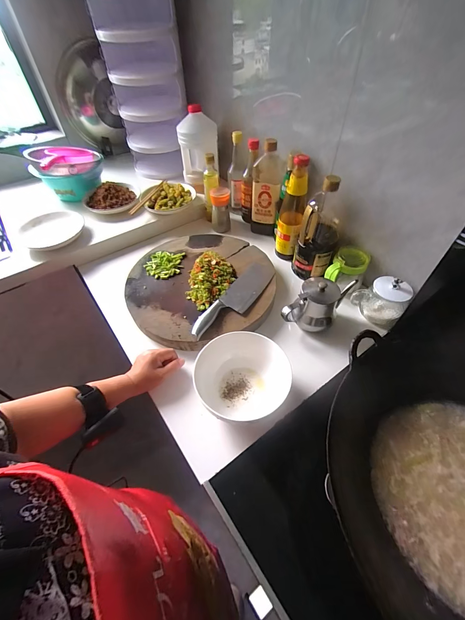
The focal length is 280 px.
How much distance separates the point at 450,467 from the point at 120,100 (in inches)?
53.95

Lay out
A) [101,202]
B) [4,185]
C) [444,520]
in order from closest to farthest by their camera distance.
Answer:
[444,520], [101,202], [4,185]

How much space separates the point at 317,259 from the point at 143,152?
784 mm

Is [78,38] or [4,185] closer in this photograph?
[78,38]

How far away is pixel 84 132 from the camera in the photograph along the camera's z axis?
111.2 cm

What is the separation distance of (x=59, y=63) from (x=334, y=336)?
4.292 ft

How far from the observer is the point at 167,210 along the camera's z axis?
2.885 feet

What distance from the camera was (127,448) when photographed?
1246 millimetres

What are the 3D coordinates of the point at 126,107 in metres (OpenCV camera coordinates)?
(-0.382, -0.726, 0.998)

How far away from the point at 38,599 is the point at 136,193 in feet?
3.35

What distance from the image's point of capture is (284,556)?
0.60m

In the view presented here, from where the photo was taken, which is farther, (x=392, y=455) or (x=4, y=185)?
(x=4, y=185)

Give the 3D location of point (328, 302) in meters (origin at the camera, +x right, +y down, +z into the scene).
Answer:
(0.199, -0.015, 0.578)

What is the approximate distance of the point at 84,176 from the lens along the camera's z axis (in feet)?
2.95

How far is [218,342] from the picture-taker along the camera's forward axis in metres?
0.56

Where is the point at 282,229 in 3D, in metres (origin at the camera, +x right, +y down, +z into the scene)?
(0.135, -0.219, 0.755)

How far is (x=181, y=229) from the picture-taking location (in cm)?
92.2

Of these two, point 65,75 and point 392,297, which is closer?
point 392,297

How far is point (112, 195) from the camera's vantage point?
88.2 centimetres

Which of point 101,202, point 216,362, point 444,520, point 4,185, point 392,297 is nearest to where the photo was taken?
point 444,520

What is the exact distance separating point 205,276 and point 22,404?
0.43 metres

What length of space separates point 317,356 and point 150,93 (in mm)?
1051

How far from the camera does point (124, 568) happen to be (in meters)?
0.24
